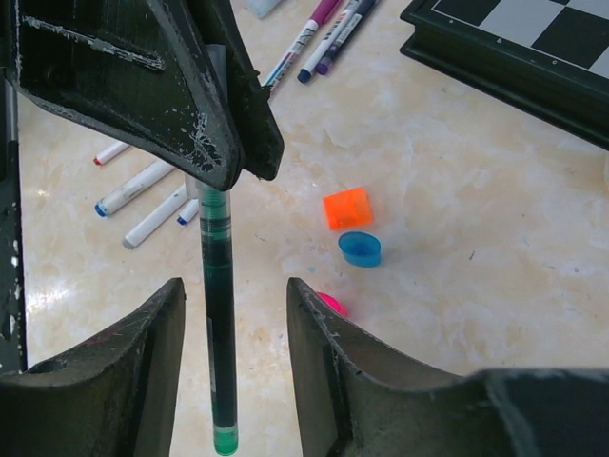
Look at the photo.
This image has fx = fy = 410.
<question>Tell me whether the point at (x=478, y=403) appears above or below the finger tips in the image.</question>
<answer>In the image, the point at (x=478, y=403) is below the finger tips.</answer>
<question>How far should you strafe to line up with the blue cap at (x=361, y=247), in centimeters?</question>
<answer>7.7 cm to the right, more or less.</answer>
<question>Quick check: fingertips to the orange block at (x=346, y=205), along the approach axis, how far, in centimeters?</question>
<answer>Roughly 12.2 cm ahead of the tips.</answer>
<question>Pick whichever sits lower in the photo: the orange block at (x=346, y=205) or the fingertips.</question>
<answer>In the photo, the fingertips appear lower than the orange block at (x=346, y=205).</answer>
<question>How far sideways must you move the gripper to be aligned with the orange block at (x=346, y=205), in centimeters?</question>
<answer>Close to 7.4 cm to the right.</answer>
